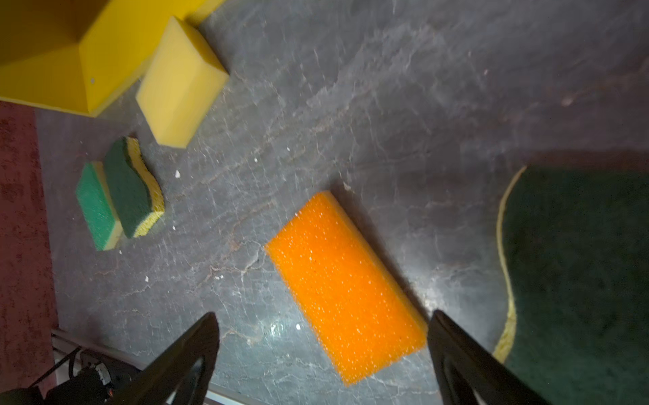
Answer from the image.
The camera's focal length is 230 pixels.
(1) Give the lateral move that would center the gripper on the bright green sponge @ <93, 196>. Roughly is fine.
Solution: left: 0.34 m
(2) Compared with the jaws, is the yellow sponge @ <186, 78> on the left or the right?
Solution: left
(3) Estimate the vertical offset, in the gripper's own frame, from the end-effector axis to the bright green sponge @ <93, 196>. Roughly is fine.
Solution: down: 0.06 m
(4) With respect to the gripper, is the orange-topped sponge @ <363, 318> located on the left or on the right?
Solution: right
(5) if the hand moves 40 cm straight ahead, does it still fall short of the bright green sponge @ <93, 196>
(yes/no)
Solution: no
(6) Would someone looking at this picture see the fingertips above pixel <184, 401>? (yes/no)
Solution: yes
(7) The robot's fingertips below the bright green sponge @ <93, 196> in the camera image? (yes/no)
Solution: yes
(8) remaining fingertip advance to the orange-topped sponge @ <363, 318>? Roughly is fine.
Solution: 0.04 m
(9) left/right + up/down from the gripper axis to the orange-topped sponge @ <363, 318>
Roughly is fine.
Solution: right: 0.03 m, then down: 0.05 m
